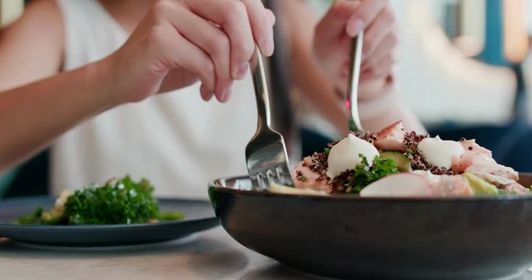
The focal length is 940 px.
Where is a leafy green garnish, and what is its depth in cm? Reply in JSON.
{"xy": [105, 205], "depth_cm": 70.2}
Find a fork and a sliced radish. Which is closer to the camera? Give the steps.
Fork: pixel (266, 138), depth ≈ 69.0 cm
Sliced radish: pixel (399, 187), depth ≈ 53.9 cm
Compare the depths: 53.9 < 69.0
Answer: sliced radish
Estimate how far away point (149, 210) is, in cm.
72.8
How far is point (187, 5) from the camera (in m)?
0.699
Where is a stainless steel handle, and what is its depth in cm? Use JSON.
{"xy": [354, 82], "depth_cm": 87.7}
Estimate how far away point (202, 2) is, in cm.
69.3
